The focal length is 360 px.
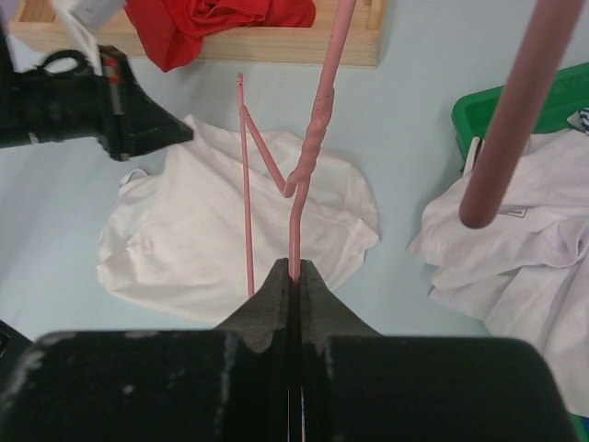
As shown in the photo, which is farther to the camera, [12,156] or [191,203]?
[12,156]

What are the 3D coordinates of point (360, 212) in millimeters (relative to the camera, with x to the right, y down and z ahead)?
(72, -13, 423)

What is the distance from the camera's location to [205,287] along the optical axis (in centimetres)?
42.6

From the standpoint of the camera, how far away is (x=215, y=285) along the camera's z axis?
0.424 m

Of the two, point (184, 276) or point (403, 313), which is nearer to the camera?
point (403, 313)

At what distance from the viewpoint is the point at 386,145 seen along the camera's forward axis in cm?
43.7

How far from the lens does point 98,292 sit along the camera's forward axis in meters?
0.469

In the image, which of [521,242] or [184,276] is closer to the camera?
[521,242]

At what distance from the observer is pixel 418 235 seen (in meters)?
0.376

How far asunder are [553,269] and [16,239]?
65.7 cm

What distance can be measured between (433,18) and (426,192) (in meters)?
0.241

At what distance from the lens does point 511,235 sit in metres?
0.302

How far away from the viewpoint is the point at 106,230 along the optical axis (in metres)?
0.477

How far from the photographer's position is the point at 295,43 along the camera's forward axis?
1.484 feet

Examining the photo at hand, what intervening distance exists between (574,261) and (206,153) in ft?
1.306

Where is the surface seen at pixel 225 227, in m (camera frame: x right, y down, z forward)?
(-0.088, 0.005, 0.432)

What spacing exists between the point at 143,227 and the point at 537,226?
0.429 metres

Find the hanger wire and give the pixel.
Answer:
(318, 119)
